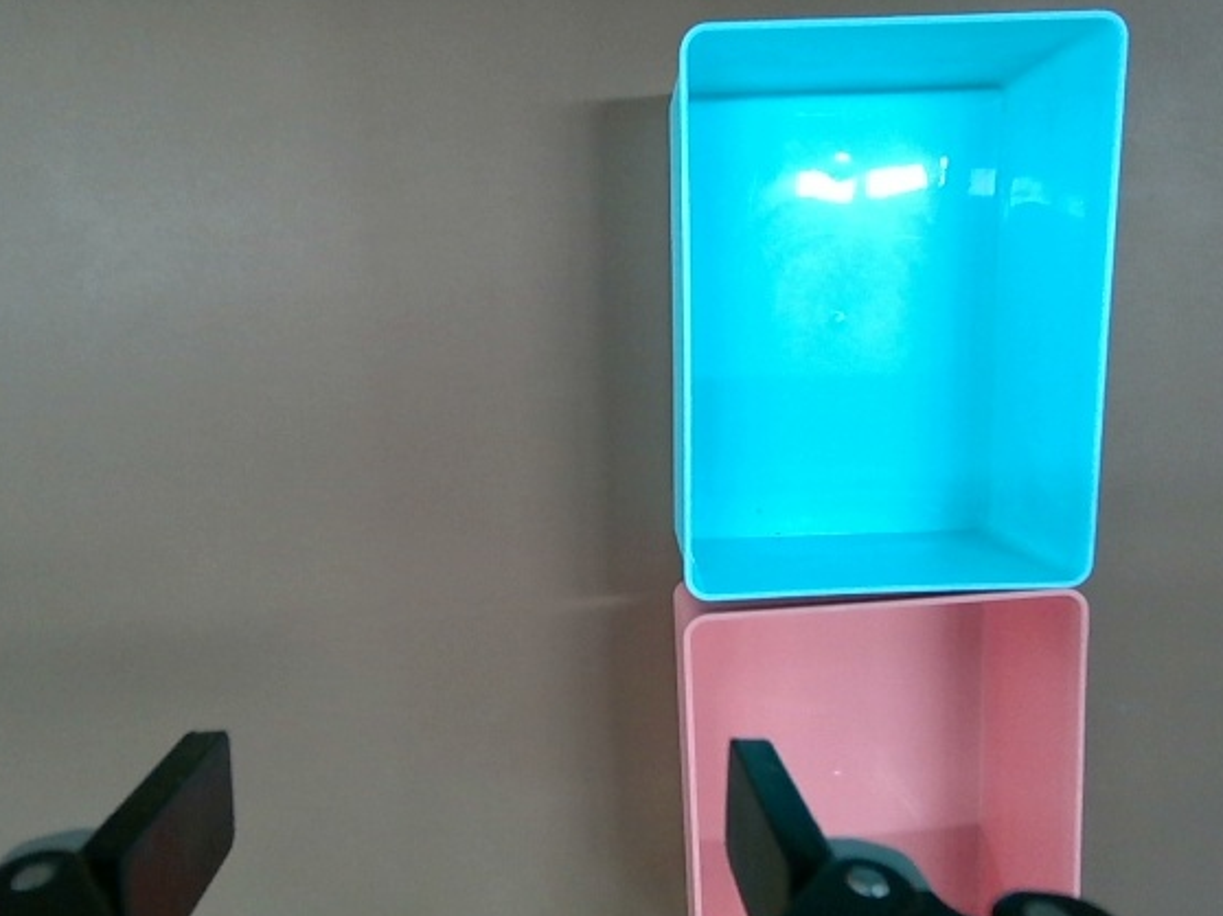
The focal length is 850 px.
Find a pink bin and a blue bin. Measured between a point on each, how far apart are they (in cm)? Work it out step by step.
Pink bin: at (919, 717), depth ≈ 60.8 cm
Blue bin: at (895, 182), depth ≈ 55.9 cm
Offset in the image plane ≈ 37.2 cm
Depth offset = 60.8 − 55.9 = 4.9 cm
Straight-line distance = √(offset in the image plane² + depth offset²) = √(37.2² + 4.9²) = 37.5 cm
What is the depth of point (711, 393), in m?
0.578
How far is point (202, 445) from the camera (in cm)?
57.9
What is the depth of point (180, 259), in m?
0.562
